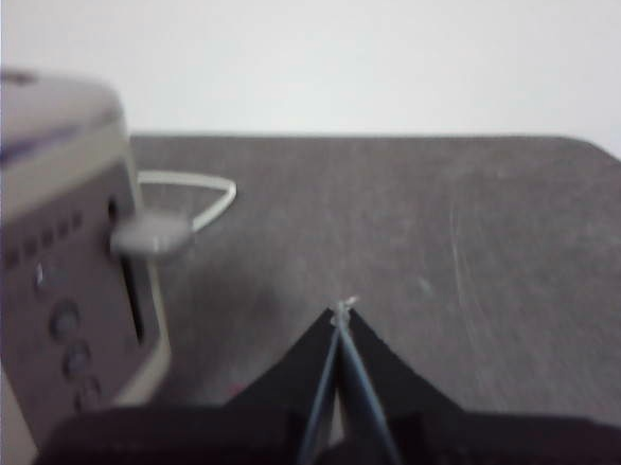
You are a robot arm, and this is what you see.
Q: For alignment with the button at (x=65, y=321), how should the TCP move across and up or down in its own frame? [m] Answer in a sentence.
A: The sideways and vertical offset from the gripper's axis to the button at (x=65, y=321) is 0.109 m to the left and 0.030 m down.
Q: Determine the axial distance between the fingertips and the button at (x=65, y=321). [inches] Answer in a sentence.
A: Counting only the direction the gripper points, the button at (x=65, y=321) is ahead of the jaw tips by 1.8 in.
